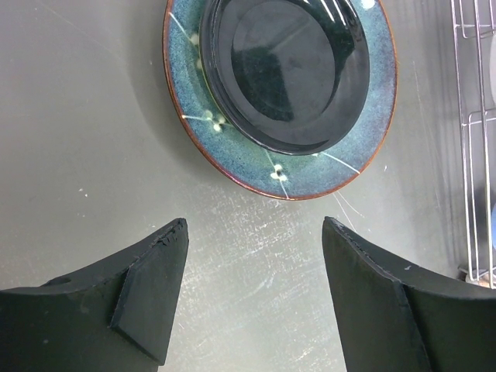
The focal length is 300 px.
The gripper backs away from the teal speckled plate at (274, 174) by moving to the left.
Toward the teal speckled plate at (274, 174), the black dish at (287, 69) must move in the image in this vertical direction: down.
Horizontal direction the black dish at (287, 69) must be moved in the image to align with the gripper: left.
